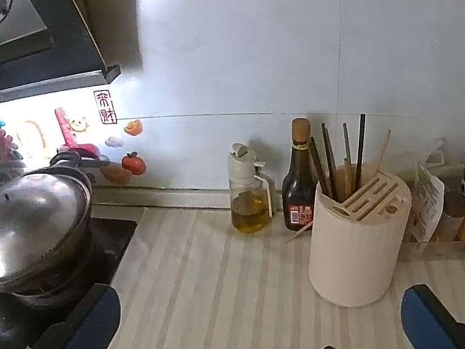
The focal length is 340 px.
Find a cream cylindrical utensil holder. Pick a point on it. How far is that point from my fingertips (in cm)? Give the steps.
Where the fingertips would meet: pixel (257, 280), depth ≈ 13.1 cm
Cream cylindrical utensil holder: pixel (359, 249), depth ≈ 46.4 cm
Forward = object depth - fingertip depth = 46.4 - 13.1 = 33.3 cm
Right of the fingertips ≈ 14.4 cm
Down from the fingertips ≈ 4.8 cm
Distance = √(forward² + right² + down²) = √(33.3² + 14.4² + 4.8²) = 36.6 cm
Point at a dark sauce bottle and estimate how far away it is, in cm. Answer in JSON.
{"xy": [299, 187], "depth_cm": 63.8}
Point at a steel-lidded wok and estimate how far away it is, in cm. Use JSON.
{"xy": [27, 232], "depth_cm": 52.2}
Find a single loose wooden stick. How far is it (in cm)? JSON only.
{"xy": [301, 235], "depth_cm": 70.1}
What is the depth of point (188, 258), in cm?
67.1
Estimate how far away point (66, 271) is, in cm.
56.5
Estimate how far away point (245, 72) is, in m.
0.575
